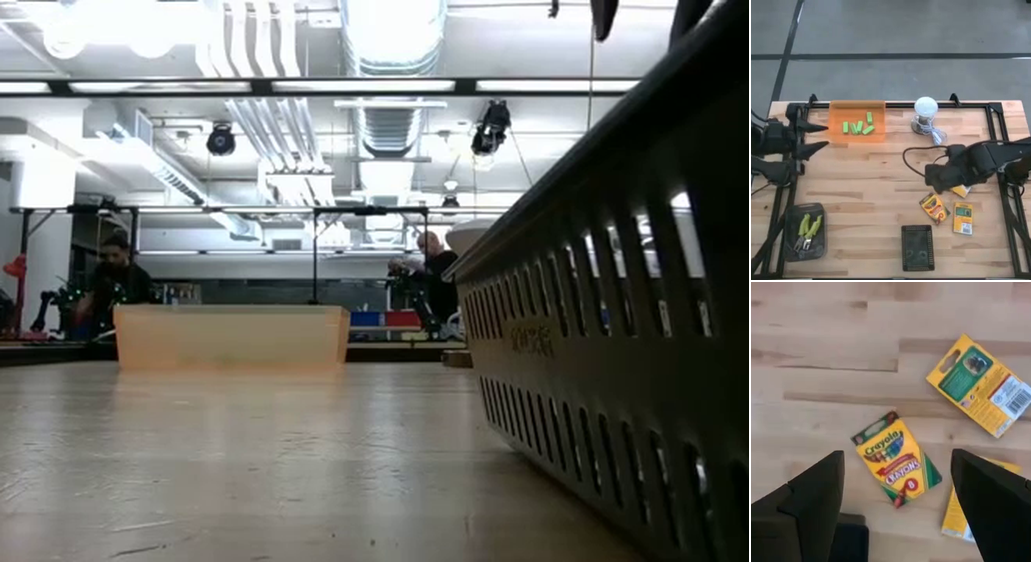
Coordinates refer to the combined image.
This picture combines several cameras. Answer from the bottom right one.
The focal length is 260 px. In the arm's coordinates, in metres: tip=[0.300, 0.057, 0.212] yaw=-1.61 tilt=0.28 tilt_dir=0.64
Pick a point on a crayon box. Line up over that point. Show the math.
Crayon box: pixel (896, 458)
Going straight down, the gripper lands at: (919, 413)
Offset right in the image ≈ -0.027 m
Offset up in the image ≈ -0.059 m
Image right, in the arm's axes = (cos(yaw), sin(yaw)) = (cos(-1.61), sin(-1.61)) = (-0.039, -0.999)
Image up, in the arm's axes = (-sin(yaw), cos(yaw)) = (0.999, -0.039)
Move = offset right * image right + offset up * image up = -0.027 * (-0.039, -0.999) + (-0.059) * (0.999, -0.039) = (-0.058, 0.029) m
New position = tip + move = (0.300, 0.057) + (-0.058, 0.029) = (0.242, 0.086) m
Distance to move = sqrt((-0.058)^2 + 0.029^2) = 0.065 m
Lined up already (within 0.02 m)? 0.065 >= 0.02, so no
